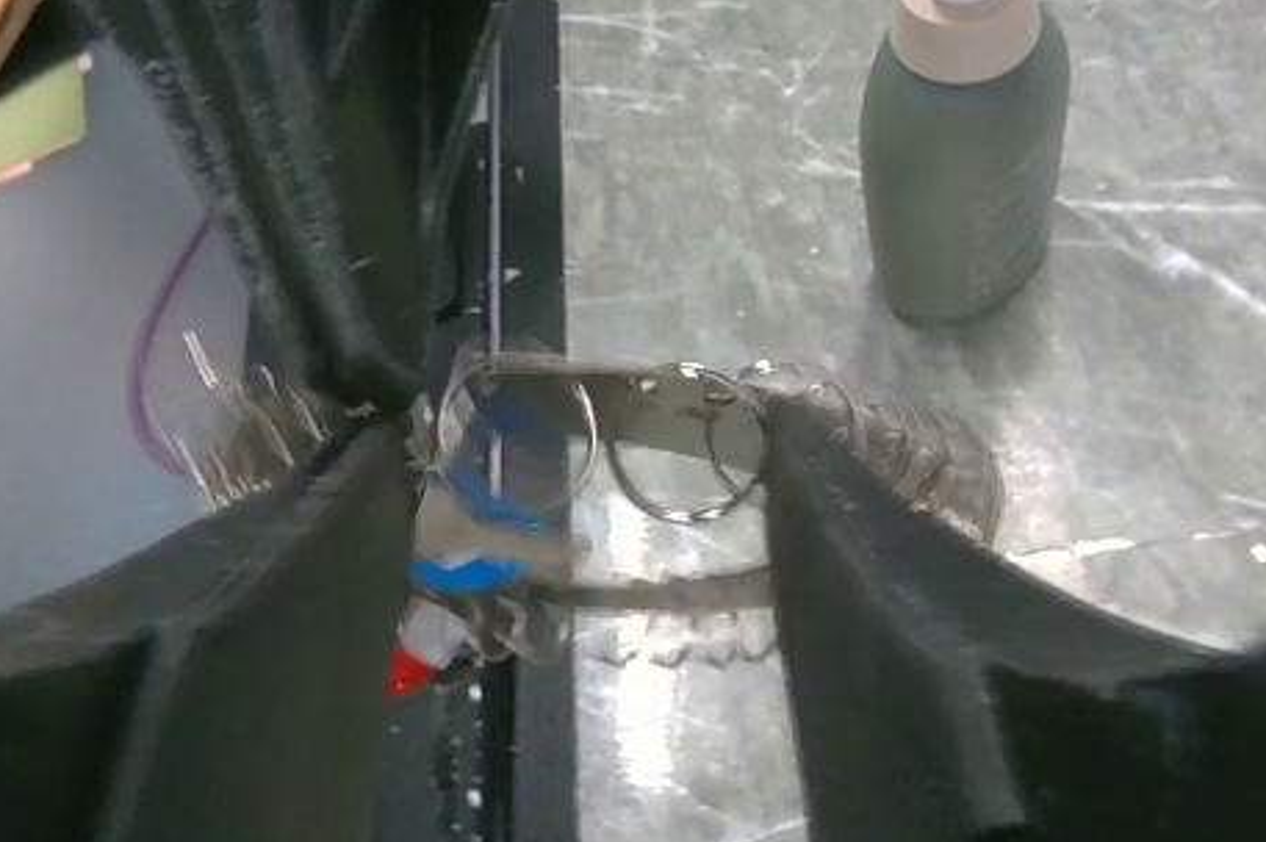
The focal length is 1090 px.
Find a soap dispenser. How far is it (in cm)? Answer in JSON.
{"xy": [970, 81], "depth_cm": 34.5}
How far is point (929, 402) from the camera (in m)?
0.442
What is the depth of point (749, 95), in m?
0.546
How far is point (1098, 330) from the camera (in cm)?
43.9
